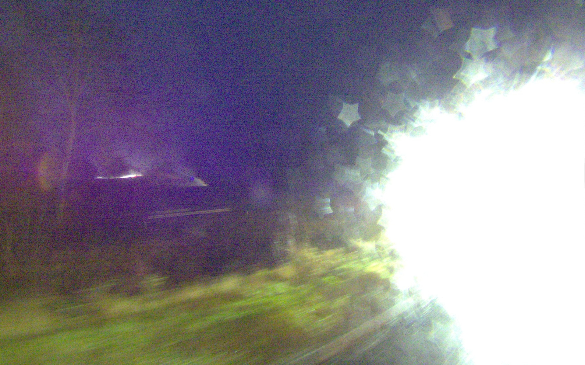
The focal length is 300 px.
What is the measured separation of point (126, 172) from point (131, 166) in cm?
65

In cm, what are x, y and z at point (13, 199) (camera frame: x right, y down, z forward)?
(-1435, 106, 1578)

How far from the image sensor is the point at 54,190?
669 inches

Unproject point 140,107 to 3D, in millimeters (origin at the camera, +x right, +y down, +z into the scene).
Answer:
(-11444, -5336, 23435)

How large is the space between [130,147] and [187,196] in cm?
5839

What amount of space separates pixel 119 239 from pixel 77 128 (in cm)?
855

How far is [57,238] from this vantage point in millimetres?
17328

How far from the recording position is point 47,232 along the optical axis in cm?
1769

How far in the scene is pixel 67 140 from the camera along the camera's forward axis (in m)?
20.1

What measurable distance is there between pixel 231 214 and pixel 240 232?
10.4 metres

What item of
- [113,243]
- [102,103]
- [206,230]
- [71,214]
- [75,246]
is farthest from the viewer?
[206,230]

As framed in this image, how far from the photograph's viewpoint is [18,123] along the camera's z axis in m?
24.5

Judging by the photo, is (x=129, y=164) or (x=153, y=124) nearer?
(x=129, y=164)

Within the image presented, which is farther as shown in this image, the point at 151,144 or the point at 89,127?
the point at 151,144

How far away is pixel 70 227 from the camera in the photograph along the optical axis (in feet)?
62.3

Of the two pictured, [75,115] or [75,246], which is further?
[75,115]

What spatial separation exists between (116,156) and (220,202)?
42026 millimetres

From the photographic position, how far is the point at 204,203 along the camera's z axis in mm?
59477

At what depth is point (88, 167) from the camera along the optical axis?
71.6 feet

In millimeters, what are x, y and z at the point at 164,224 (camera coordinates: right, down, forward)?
(-13376, 4719, 32725)

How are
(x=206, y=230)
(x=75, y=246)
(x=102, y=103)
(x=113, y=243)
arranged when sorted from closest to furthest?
1. (x=75, y=246)
2. (x=113, y=243)
3. (x=102, y=103)
4. (x=206, y=230)

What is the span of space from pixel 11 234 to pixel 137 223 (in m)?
17.2

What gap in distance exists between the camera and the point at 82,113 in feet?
75.1
